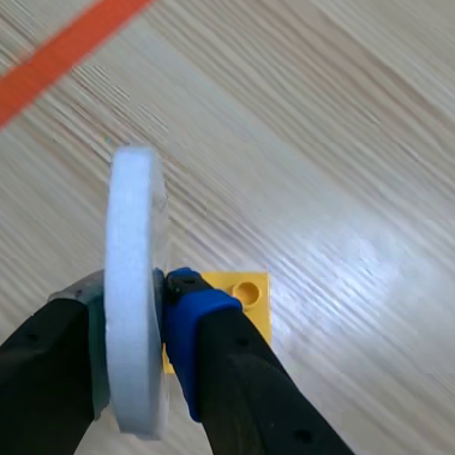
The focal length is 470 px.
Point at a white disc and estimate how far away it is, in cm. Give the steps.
Position in the image: (137, 214)
Endpoints: (136, 148), (136, 433)
Apparent size = 433 - 148 = 285 px
Physical size ~ 6.0 cm
Distance from the camera = focal length * physical size / apparent size = 470 * 6.0 / 285 = 9.9 cm
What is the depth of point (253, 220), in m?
0.235
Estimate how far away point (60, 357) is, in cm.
9.4
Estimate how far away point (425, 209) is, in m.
0.251
